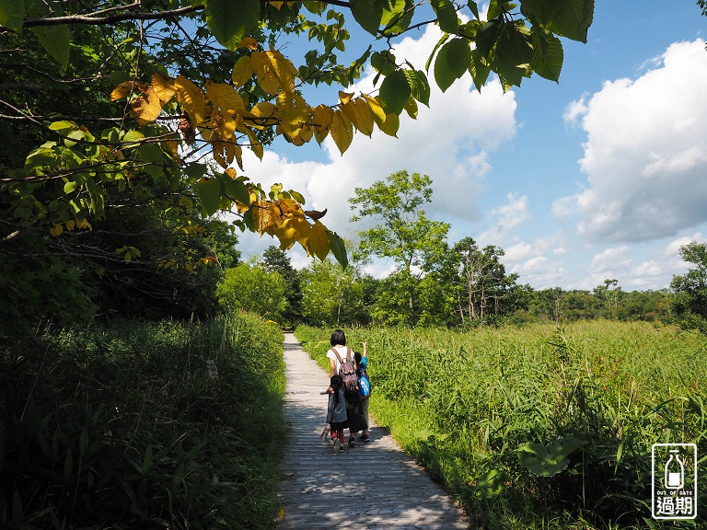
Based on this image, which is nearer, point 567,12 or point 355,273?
point 567,12

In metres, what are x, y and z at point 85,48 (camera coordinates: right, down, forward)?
(-3.13, -2.53, 5.06)

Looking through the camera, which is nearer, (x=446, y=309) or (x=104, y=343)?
(x=104, y=343)

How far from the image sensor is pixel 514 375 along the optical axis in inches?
217

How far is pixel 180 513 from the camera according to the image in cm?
279

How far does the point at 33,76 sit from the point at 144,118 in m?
4.24

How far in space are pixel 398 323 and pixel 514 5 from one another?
24026 mm

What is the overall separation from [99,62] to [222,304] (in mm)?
18207

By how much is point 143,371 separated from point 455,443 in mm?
3947

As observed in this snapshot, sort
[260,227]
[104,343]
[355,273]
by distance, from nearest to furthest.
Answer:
1. [260,227]
2. [104,343]
3. [355,273]

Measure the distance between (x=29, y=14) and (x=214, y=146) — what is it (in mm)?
663

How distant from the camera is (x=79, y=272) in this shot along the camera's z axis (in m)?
5.88

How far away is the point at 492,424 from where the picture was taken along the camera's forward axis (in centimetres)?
442

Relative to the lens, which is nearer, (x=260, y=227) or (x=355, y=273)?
(x=260, y=227)

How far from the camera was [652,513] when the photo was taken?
10.1 feet

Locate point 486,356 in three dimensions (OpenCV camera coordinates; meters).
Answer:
(2.32, 1.60, 7.59)

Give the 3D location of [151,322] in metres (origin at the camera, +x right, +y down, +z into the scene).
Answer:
(-6.17, 1.76, 13.26)

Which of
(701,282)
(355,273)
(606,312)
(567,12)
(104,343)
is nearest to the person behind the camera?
(567,12)

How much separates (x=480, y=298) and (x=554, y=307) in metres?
24.0

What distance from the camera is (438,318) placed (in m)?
24.4

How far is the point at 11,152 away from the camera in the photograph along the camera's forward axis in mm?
4617

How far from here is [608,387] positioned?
5453 mm

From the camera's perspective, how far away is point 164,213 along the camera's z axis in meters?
4.70
